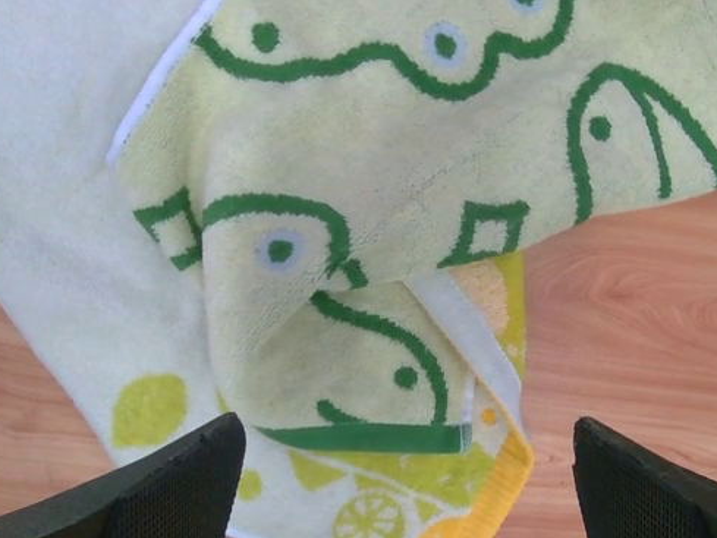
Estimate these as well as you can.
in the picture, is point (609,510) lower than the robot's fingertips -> Yes.
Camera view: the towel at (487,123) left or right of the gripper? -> Easy: right.
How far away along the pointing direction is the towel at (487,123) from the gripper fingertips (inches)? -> Roughly 6.5 inches ahead of the tips.
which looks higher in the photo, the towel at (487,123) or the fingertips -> The towel at (487,123) is higher in the photo.
